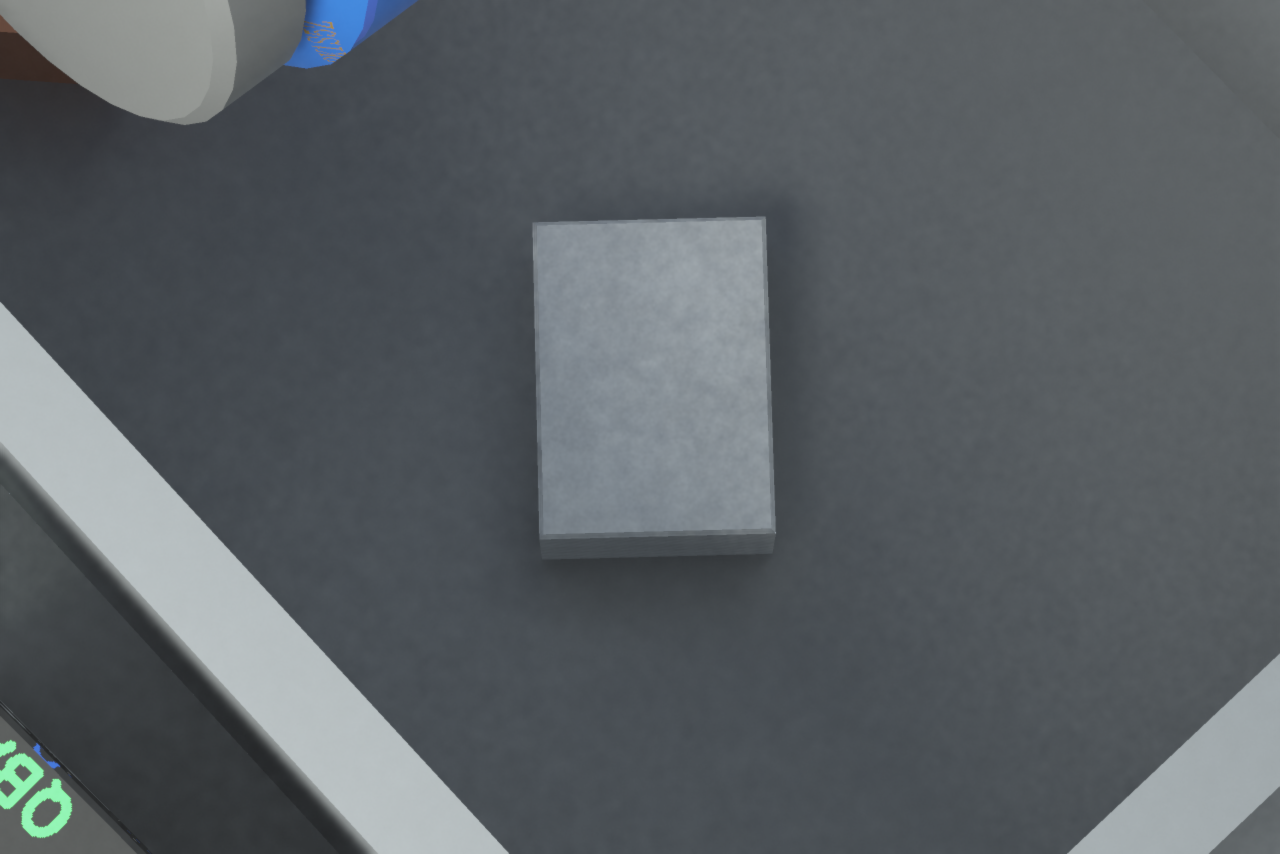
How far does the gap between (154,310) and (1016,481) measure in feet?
0.46

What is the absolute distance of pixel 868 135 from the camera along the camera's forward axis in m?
0.74

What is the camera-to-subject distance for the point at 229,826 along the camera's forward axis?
0.72 meters

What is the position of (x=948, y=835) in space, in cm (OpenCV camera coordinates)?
(4.8, 6.4, 72.1)

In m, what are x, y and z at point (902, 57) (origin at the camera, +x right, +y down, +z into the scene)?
(0.042, -0.060, 0.745)

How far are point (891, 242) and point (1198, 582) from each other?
7.3 cm

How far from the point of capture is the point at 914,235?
73.9cm

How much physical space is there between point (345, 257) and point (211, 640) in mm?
188

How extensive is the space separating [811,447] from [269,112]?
0.338 ft

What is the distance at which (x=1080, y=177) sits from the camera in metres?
0.74

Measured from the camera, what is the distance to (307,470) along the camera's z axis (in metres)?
0.73

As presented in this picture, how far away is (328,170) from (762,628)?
102mm

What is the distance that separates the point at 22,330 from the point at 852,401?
0.20 m

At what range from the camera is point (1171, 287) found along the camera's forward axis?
73.8 cm

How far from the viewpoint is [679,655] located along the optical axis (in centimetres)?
72.6

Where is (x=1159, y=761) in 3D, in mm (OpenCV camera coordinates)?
(82, 53, 723)

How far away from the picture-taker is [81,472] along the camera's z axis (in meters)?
0.56

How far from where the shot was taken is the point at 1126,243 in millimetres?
739
